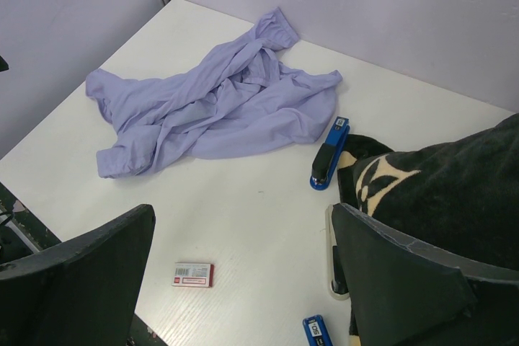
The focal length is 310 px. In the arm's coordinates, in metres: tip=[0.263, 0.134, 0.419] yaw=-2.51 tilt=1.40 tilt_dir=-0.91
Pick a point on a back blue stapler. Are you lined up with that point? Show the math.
Back blue stapler: pixel (329, 153)
Where the gripper would land, going straight down: (288, 305)
Error right in the picture ≈ 0.092 m
Error up in the picture ≈ 0.243 m
Picture right, in the arm's axes = (cos(yaw), sin(yaw)) = (cos(-2.51), sin(-2.51)) = (-0.807, -0.590)
Picture up, in the arm's axes = (-sin(yaw), cos(yaw)) = (0.590, -0.807)
Move = error right · picture right + error up · picture up = 0.092 · (-0.807, -0.590) + 0.243 · (0.590, -0.807) = (0.069, -0.250) m
Target = tip + move = (0.263, 0.134) + (0.069, -0.250) = (0.332, -0.116) m
Length of the move = √(0.069² + (-0.250)²) = 0.259 m
Lined up (within 0.02 m)? 0.259 ≥ 0.02, so no
